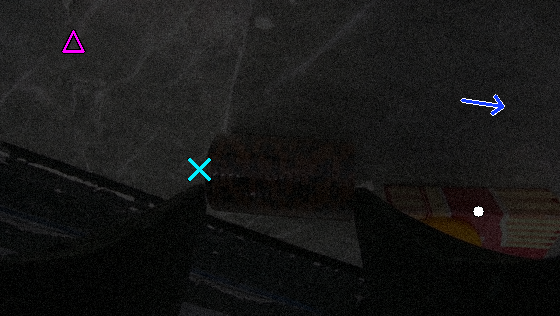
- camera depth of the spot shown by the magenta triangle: 14.8 centimetres.
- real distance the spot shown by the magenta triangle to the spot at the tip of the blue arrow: 20.7 centimetres.
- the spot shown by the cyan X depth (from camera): 18.9 centimetres.
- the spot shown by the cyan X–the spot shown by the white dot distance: 15.8 centimetres.
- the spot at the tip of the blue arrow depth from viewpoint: 13.8 centimetres.
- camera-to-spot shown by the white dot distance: 15.5 centimetres.
